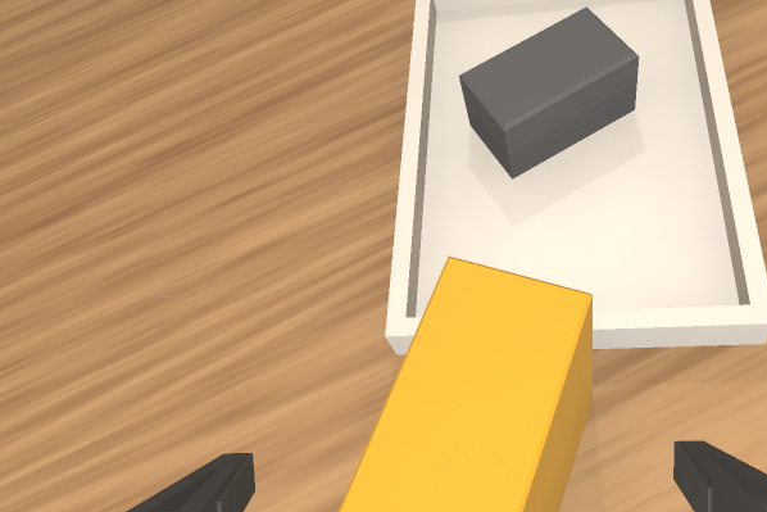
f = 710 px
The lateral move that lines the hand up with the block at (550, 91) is 3.1cm right.
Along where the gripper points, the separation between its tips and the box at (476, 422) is 0.8cm.
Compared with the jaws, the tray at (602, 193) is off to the right.
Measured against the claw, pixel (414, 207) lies left.
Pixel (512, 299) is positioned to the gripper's right.
